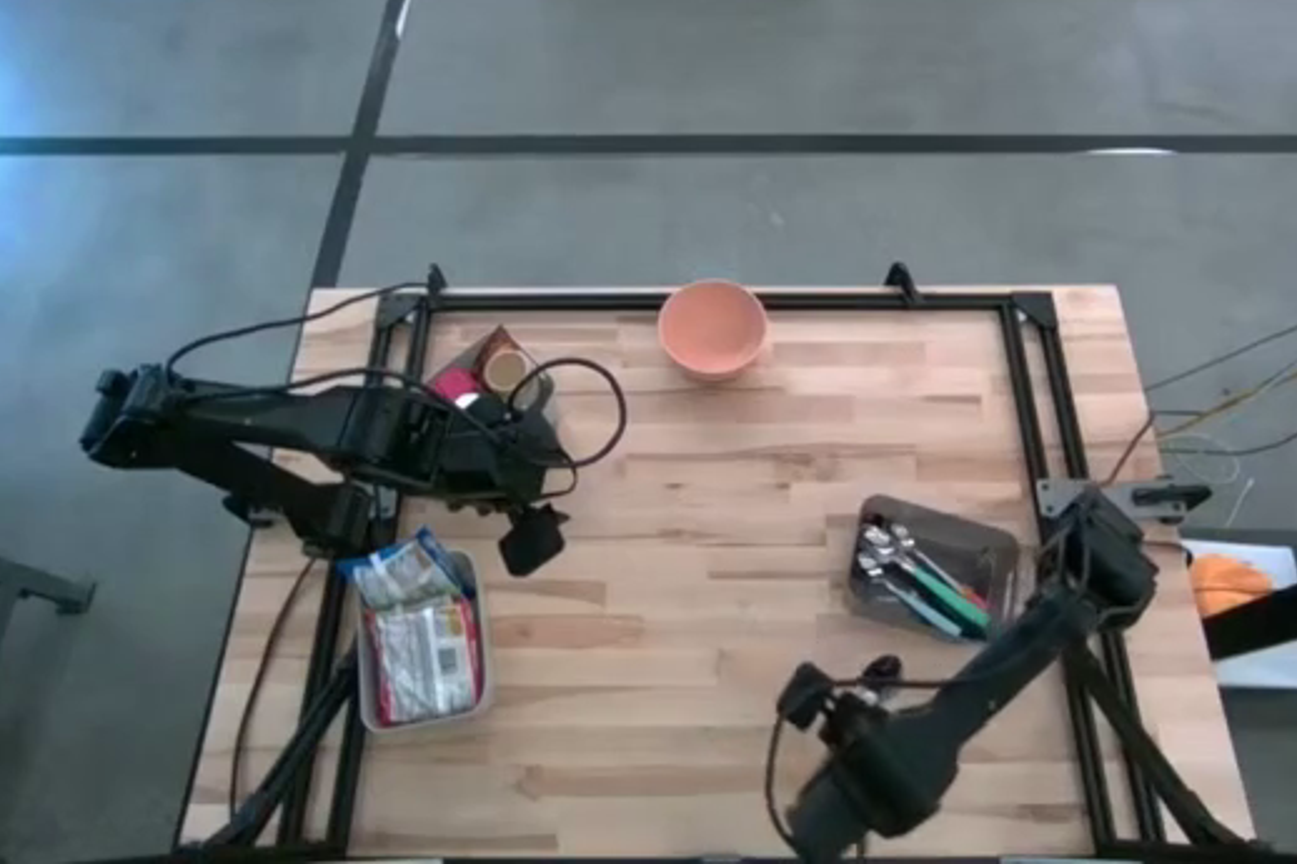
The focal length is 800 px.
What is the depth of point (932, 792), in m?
0.626
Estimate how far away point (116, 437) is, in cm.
66.1
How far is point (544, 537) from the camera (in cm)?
75.1
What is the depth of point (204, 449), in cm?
76.2
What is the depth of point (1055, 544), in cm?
66.6
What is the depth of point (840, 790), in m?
0.677
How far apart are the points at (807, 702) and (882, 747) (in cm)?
17.5
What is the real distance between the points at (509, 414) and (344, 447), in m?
0.167
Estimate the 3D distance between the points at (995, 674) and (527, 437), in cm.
42.4
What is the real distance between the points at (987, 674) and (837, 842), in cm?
19.7
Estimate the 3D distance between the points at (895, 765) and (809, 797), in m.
0.109
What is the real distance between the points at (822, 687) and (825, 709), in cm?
2.4
